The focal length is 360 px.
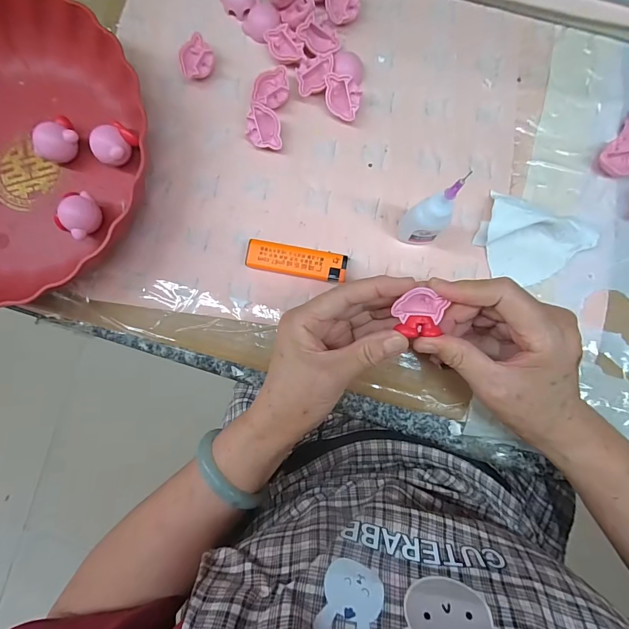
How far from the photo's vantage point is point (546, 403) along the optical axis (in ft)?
0.708

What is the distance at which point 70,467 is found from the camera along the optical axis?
116.6 cm

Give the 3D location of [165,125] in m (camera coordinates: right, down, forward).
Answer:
(-0.128, -0.163, 0.307)

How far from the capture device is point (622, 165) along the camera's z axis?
0.937ft

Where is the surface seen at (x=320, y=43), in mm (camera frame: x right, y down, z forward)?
(5, -227, 299)

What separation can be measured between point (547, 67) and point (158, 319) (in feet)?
1.271

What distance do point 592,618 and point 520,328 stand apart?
15.7 centimetres

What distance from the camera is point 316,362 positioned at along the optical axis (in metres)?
0.227

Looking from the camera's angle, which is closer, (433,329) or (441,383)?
(433,329)

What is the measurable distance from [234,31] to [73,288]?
26.1 centimetres

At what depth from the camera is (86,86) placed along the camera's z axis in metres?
0.306

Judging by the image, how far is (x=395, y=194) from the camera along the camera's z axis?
0.297 m

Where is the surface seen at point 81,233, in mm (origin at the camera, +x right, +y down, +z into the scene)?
(-185, -64, 284)

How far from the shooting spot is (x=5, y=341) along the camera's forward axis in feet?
4.993

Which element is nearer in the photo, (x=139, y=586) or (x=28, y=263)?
(x=139, y=586)

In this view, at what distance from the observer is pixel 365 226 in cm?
29.6

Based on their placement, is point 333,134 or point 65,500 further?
point 65,500

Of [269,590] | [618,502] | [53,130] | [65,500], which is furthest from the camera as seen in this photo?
[65,500]

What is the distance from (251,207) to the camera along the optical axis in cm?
29.9

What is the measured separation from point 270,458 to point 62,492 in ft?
4.179

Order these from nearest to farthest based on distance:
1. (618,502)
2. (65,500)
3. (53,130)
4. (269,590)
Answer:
(269,590)
(618,502)
(53,130)
(65,500)

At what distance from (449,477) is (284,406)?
175 millimetres

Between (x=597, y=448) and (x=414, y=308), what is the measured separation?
0.480 ft
